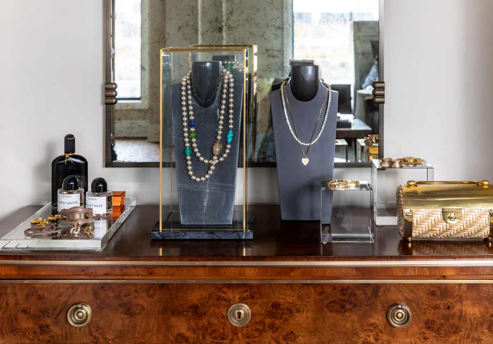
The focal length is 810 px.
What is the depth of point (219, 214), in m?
1.874
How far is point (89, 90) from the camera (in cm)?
216.3
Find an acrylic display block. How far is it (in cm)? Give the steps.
Position in the image: (390, 187)
Edge pixels: (373, 215), (423, 161)
Apparent size = √((423 - 373)² + (215 - 161)²) = 74 px
True size ≈ 17.8 cm
Distance from the camera = focal length · true size / apparent size = 810 · 17.8 / 74 = 194.8 cm
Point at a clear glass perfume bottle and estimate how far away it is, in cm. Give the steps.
Position in the image: (100, 198)
Edge pixels: (96, 178), (103, 216)
Apparent size = √((103 - 96)² + (216 - 178)²) = 39 px
True size ≈ 9.3 cm
Distance from the camera = focal length · true size / apparent size = 810 · 9.3 / 39 = 193.2 cm
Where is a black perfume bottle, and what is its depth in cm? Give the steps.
Position in the image: (68, 168)
Edge pixels: (56, 206), (74, 137)
Apparent size = √((74 - 56)² + (206 - 137)²) = 71 px
True size ≈ 18.2 cm
Distance from the camera = focal length · true size / apparent size = 810 · 18.2 / 71 = 207.6 cm
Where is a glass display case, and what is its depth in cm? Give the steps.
Position in the image: (204, 144)
Edge pixels: (202, 238), (204, 48)
Apparent size = √((204 - 202)² + (238 - 48)²) = 190 px
True size ≈ 43.4 cm
Distance from the camera = focal length · true size / apparent size = 810 · 43.4 / 190 = 185.0 cm
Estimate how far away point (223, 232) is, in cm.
183.6
